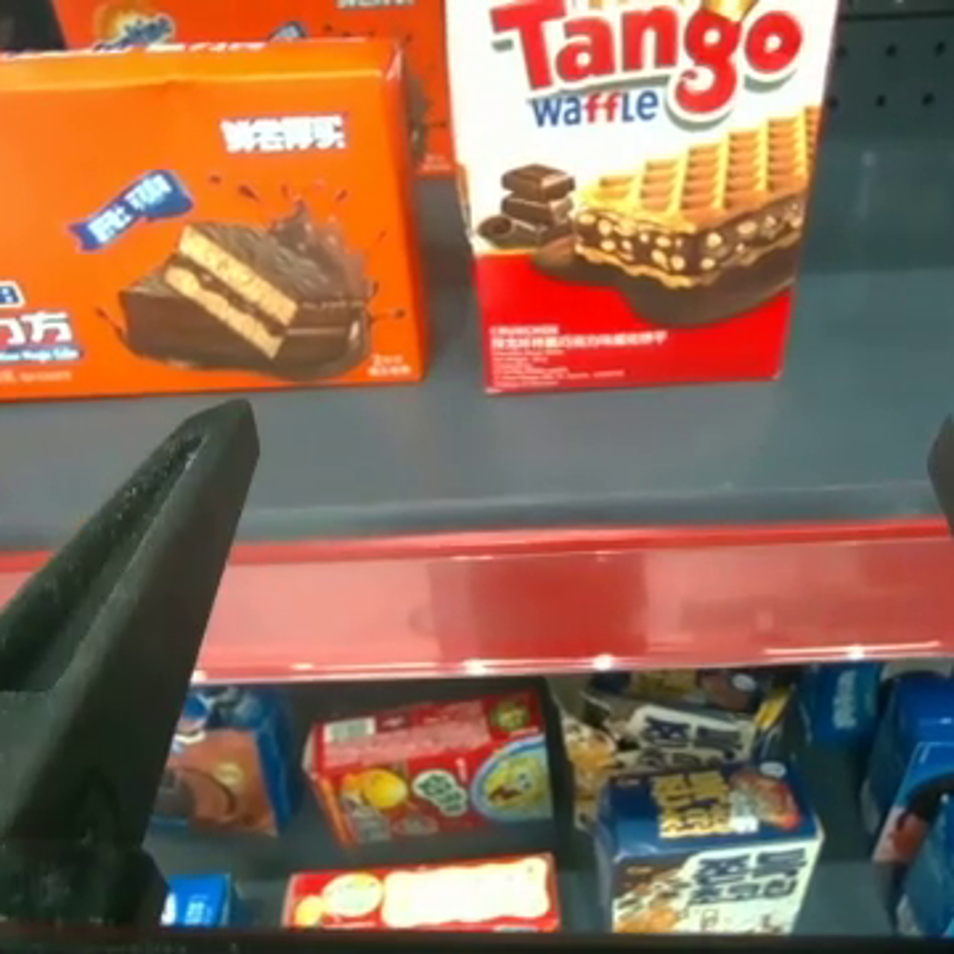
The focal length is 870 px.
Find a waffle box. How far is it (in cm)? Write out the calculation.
Position in the image: (645, 184)
Edges: (459, 197), (809, 197)
Size in the image = 809 - 459 = 350 px
Real size ≈ 9.8 cm
Depth = focal length * real size / size in the image = 870 * 9.8 / 350 = 24.4 cm
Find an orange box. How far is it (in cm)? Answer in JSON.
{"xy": [102, 226], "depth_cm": 25.3}
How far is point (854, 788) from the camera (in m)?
0.597
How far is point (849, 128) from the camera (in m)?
0.454
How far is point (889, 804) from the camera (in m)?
0.541
